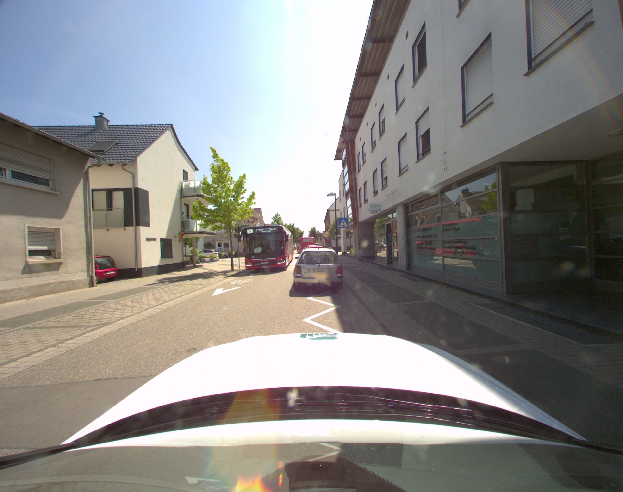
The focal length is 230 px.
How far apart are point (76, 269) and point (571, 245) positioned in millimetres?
17161

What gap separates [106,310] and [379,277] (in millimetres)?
9249

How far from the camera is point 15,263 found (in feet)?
26.3

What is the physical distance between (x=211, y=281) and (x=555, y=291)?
40.7 feet

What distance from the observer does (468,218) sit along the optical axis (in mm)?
6648

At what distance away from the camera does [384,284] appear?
27.4ft

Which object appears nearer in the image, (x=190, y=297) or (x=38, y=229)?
(x=190, y=297)

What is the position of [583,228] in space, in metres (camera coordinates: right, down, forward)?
(6.41, -0.38, 5.57)

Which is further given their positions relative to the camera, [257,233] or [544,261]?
[257,233]

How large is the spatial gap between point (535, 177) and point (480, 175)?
190 cm

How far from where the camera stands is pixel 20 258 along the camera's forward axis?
8.14m

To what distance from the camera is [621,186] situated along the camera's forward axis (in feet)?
3.98

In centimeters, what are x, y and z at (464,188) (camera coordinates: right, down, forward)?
(510, -190, 802)

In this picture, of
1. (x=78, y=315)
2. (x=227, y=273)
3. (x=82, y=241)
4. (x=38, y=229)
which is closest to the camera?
(x=78, y=315)

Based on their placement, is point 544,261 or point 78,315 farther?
point 78,315

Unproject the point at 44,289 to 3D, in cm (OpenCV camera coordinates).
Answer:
(-1026, 166, 880)

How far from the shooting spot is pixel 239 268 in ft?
58.1

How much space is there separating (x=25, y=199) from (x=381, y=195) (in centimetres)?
1479

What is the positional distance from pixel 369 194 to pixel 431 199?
596 cm

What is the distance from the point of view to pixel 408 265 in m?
11.0

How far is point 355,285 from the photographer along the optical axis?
8110mm

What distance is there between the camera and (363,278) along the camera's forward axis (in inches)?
403

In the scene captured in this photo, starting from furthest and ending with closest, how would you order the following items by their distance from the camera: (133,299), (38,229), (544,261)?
(38,229) → (133,299) → (544,261)
